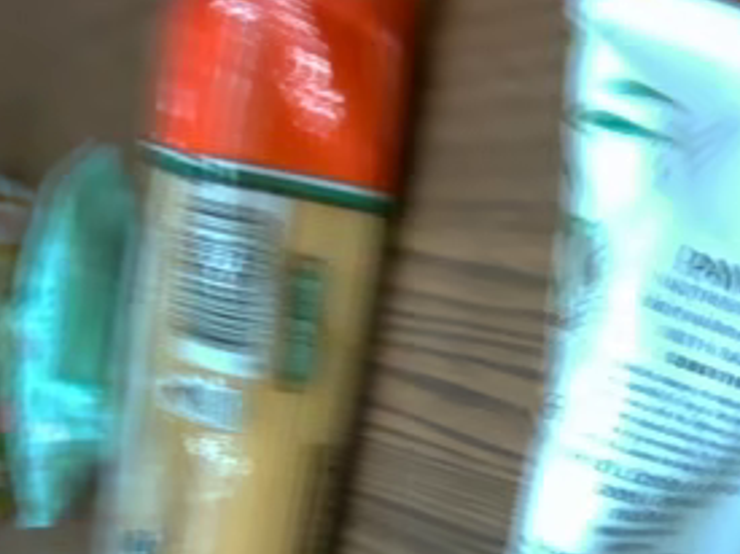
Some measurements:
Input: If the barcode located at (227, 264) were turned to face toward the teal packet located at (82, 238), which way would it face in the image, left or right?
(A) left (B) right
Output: A
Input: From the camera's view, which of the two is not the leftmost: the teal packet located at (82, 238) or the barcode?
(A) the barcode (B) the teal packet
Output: A
